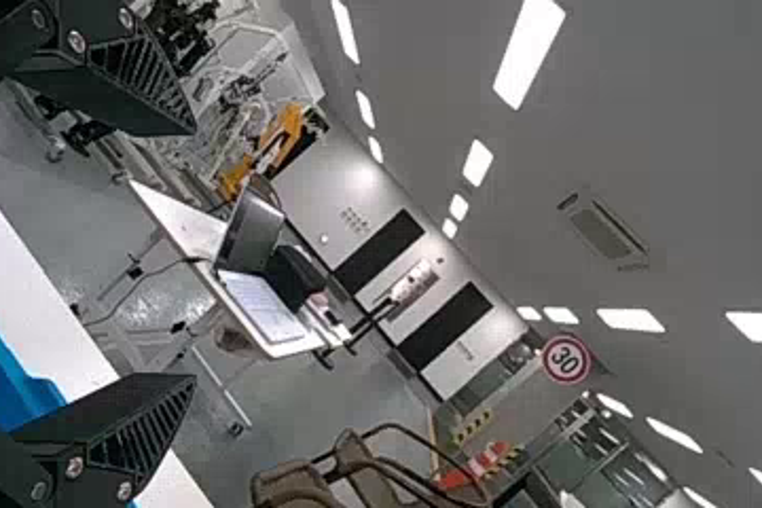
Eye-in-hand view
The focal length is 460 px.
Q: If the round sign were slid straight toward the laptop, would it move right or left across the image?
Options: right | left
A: left
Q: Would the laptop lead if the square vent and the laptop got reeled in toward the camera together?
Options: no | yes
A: yes
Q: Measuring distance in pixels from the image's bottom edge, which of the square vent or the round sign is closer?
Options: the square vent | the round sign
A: the round sign
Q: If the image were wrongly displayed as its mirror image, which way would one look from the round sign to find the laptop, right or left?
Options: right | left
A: right
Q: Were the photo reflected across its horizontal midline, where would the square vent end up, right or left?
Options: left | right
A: right
